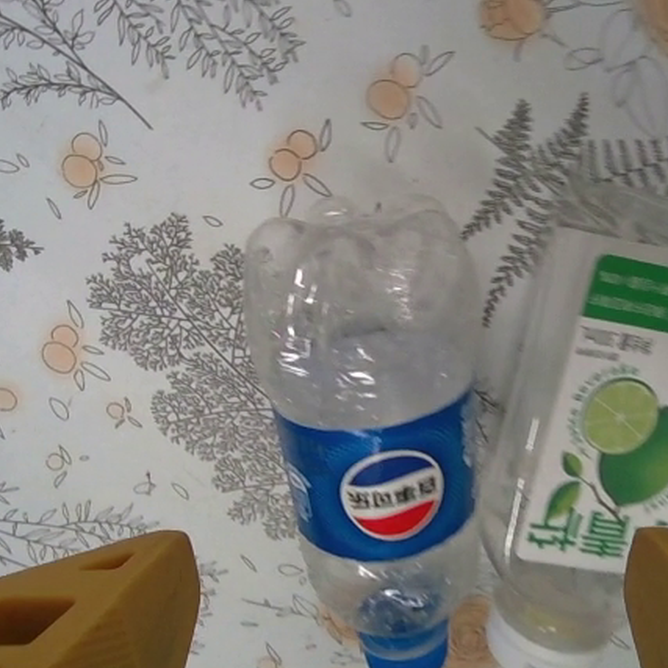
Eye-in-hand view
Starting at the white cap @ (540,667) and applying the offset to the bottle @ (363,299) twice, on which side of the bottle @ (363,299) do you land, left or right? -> Left.
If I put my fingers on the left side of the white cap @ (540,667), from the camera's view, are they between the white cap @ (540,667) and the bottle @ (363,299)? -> Yes.
